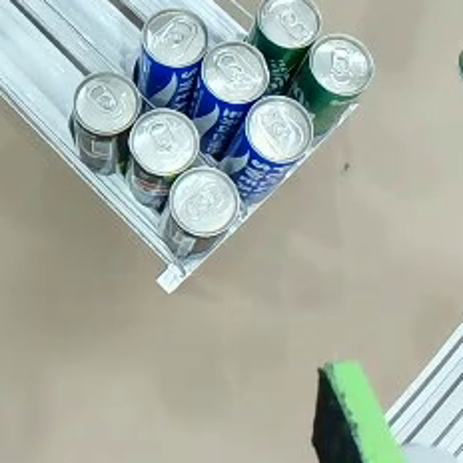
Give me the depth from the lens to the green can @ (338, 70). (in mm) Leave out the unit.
533

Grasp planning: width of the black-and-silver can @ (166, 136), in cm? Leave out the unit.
4.7

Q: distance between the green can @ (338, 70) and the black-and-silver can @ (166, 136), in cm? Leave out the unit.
14.2

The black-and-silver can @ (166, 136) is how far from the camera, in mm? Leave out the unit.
529

